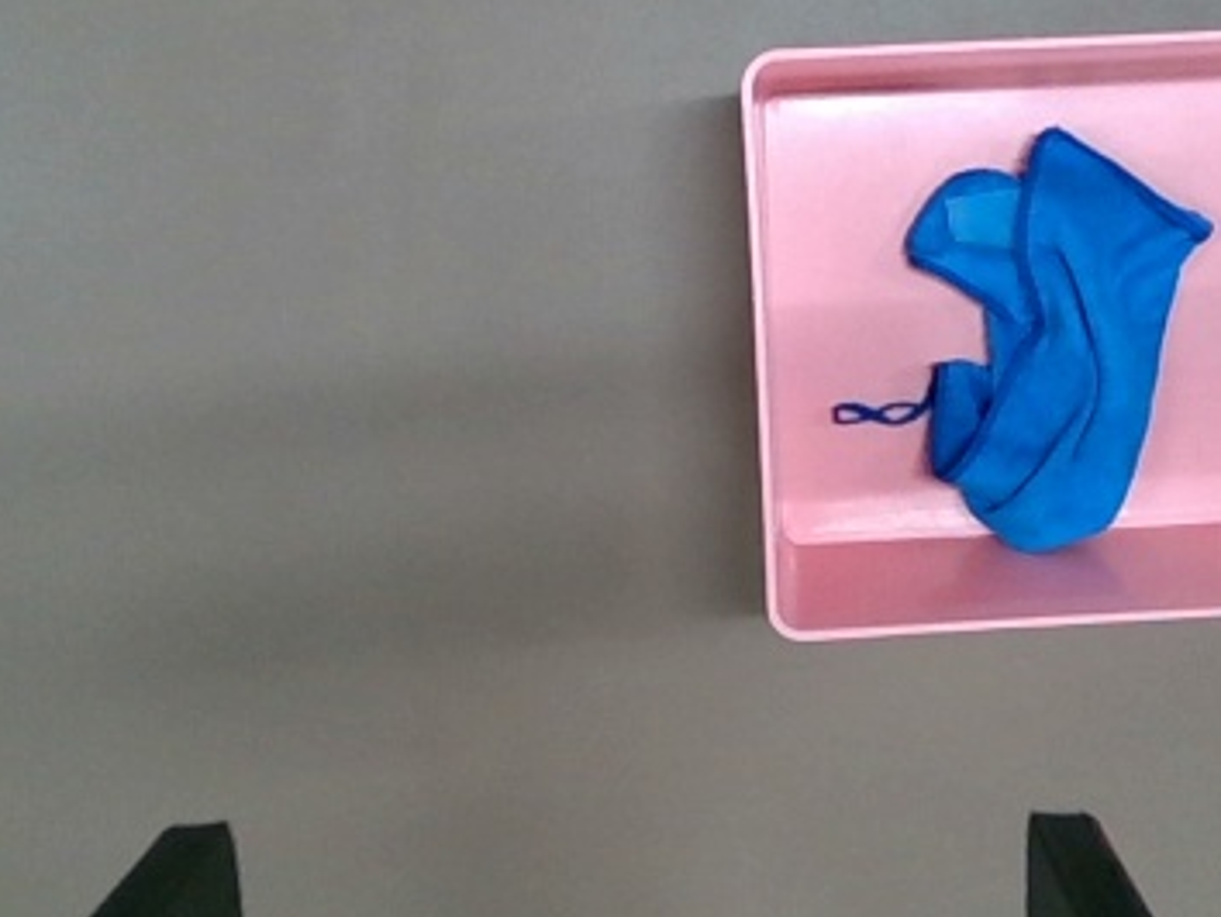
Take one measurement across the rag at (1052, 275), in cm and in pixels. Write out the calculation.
Physical size ≈ 17.2 cm
Edge pixels: (963, 501), (1101, 152)
Apparent size = √((1101 − 963)² + (501 − 152)²) = 375 px
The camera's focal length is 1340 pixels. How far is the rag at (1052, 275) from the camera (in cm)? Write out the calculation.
Distance from the camera = focal length × physical size ÷ apparent size = 1340 × 17.2 ÷ 375 = 61.5 cm
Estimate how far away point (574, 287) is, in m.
0.628
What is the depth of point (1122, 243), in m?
0.607
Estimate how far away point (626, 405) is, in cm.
63.7
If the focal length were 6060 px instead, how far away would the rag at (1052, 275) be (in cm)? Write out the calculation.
Distance from the camera = focal length × physical size ÷ apparent size = 6060 × 17.2 ÷ 375 = 278.0 cm
